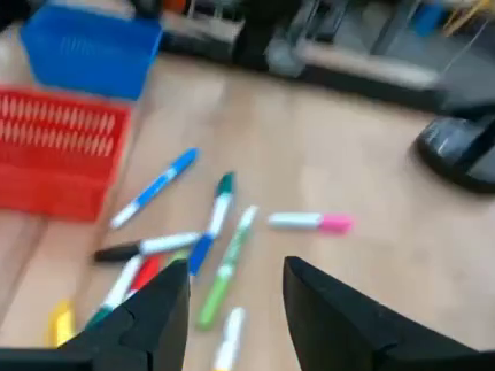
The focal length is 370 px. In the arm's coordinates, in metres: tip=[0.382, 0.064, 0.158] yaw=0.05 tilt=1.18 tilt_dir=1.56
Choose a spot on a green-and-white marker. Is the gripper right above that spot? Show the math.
Green-and-white marker: pixel (224, 275)
Where the gripper would land: below the image
Gap right in the image: about 0.035 m
Gap up in the image: about 0.112 m
Image right, in the arm's axes = (cos(yaw), sin(yaw)) = (cos(0.05), sin(0.05)) = (0.999, 0.050)
Image up, in the arm's axes = (-sin(yaw), cos(yaw)) = (-0.050, 0.999)
Move = gap right * image right + gap up * image up = 0.035 * (0.999, 0.050) + 0.112 * (-0.050, 0.999) = (0.029, 0.114) m
New position = tip + move = (0.382, 0.064) + (0.029, 0.114) = (0.411, 0.178) m
Length of the move = sqrt(0.029^2 + 0.114^2) = 0.118 m
Lined up (within 0.02 m)? 0.118 >= 0.02, so no
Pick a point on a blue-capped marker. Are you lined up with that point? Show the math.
Blue-capped marker: pixel (224, 191)
Where the gripper would land: below the image
Gap right in the image: about 0.038 m
Gap up in the image: about 0.208 m
Image right, in the arm's axes = (cos(yaw), sin(yaw)) = (cos(0.05), sin(0.05)) = (0.999, 0.050)
Image up, in the arm's axes = (-sin(yaw), cos(yaw)) = (-0.050, 0.999)
Move = gap right * image right + gap up * image up = 0.038 * (0.999, 0.050) + 0.208 * (-0.050, 0.999) = (0.028, 0.210) m
New position = tip + move = (0.382, 0.064) + (0.028, 0.210) = (0.410, 0.274) m
Length of the move = sqrt(0.028^2 + 0.210^2) = 0.212 m
Lined up (within 0.02 m)? 0.212 >= 0.02, so no
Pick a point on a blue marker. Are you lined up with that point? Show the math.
Blue marker: pixel (184, 161)
Where the gripper would land: below the image
Gap right in the image: about -0.003 m
Gap up in the image: about 0.245 m
Image right, in the arm's axes = (cos(yaw), sin(yaw)) = (cos(0.05), sin(0.05)) = (0.999, 0.050)
Image up, in the arm's axes = (-sin(yaw), cos(yaw)) = (-0.050, 0.999)
Move = gap right * image right + gap up * image up = -0.003 * (0.999, 0.050) + 0.245 * (-0.050, 0.999) = (-0.015, 0.245) m
New position = tip + move = (0.382, 0.064) + (-0.015, 0.245) = (0.367, 0.309) m
Length of the move = sqrt((-0.015)^2 + 0.245^2) = 0.245 m
Lined up (within 0.02 m)? 0.245 >= 0.02, so no
